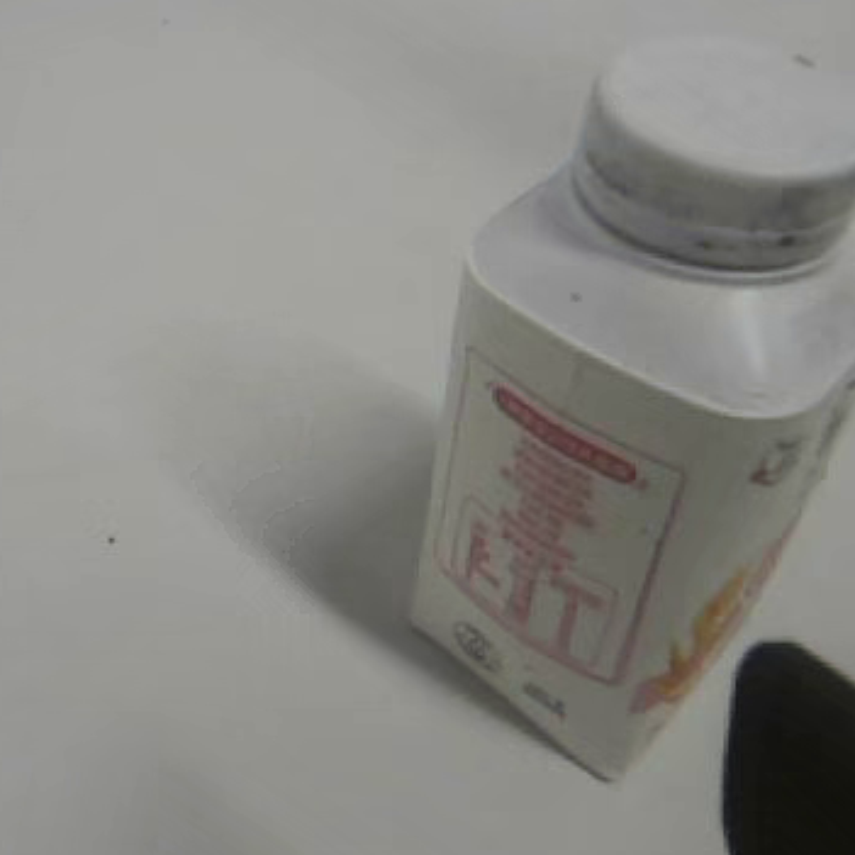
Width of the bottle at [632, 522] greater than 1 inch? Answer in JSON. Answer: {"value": true}
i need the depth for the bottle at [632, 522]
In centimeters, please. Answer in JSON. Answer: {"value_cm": 18.1}
